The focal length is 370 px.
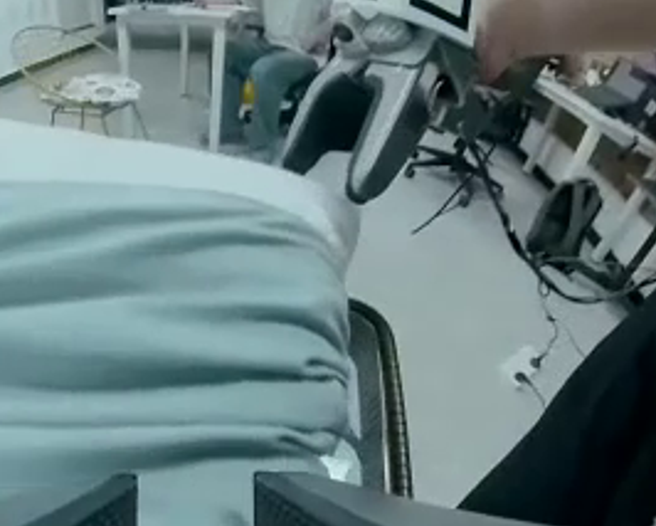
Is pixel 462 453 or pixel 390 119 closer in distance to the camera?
pixel 390 119

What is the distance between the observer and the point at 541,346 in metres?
1.52

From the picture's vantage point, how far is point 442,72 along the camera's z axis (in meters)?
0.25

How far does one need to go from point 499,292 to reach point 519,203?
103.4cm

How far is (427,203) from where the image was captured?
215.3cm

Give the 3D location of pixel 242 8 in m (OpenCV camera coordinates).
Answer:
(-0.363, -1.361, 1.761)

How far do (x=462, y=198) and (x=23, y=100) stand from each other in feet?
10.83

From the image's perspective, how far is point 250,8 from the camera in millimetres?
1858

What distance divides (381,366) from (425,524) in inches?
10.43

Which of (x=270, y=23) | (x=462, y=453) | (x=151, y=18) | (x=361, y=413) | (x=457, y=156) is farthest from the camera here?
(x=457, y=156)

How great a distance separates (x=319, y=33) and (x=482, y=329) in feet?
5.30

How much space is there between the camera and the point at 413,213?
2025mm

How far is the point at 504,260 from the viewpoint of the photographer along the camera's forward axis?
1.94 m

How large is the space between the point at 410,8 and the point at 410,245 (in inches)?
63.46

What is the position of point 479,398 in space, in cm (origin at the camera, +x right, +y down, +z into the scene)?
(52.1, 43.4, 122.9)

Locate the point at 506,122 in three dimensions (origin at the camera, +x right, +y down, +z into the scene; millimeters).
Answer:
(1060, -800, 2160)

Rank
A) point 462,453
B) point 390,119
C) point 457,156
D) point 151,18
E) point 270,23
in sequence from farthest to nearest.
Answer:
1. point 457,156
2. point 270,23
3. point 151,18
4. point 462,453
5. point 390,119

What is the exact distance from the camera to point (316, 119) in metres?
0.30

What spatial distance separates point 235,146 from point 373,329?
197.1 centimetres

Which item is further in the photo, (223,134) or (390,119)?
(223,134)

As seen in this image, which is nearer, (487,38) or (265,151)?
(487,38)

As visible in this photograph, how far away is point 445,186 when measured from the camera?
2399 millimetres

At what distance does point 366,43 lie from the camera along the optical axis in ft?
0.86
